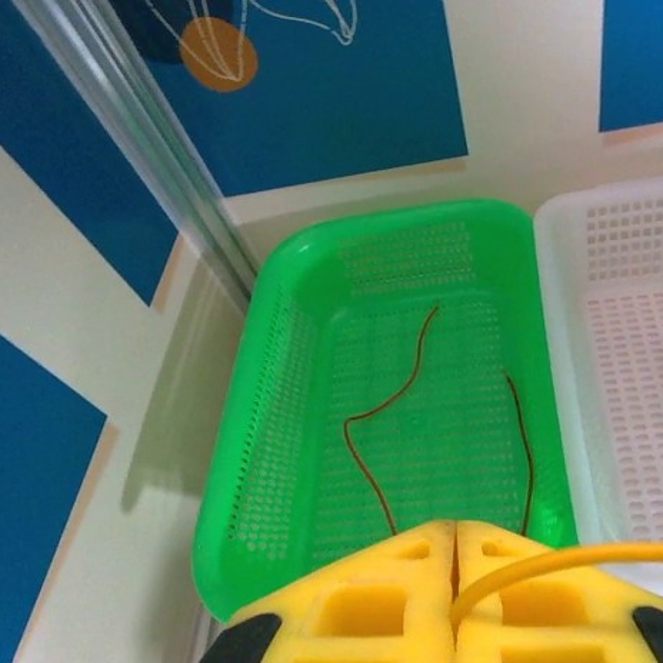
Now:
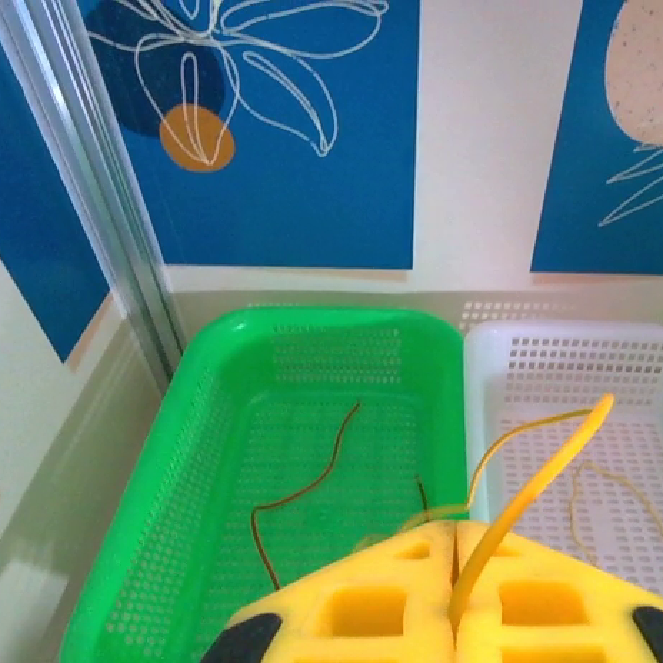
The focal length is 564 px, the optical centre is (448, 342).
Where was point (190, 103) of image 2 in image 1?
[201, 16]
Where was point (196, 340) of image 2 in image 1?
[265, 269]
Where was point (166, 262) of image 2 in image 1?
[225, 195]
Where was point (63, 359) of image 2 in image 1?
[148, 303]
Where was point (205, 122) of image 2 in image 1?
[221, 34]
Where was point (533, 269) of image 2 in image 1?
[602, 128]
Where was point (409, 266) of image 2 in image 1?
[464, 152]
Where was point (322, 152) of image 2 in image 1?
[345, 39]
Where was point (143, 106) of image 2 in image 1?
[158, 30]
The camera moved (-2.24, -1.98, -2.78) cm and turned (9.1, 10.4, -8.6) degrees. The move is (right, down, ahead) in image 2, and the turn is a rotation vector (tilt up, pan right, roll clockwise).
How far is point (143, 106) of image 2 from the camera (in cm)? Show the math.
Same point in image 1: (158, 30)
Lens distortion: small
Corrected for the turn = (158, 30) rotated by (-9.1, -10.4, 8.6) degrees = (93, 65)
Disparity in x = 93 - 143 = -50 px
Pixels from centre = 93 - 448 = -355 px
Depth = (focal length · move right - pixels from centre · move ahead) / disparity = (564 · (-2.24) - (-355) · (-2.78)) / (-50) = (-1263.36 - 986.9) / (-50) = -2250.26 / (-50) = 45.0 cm
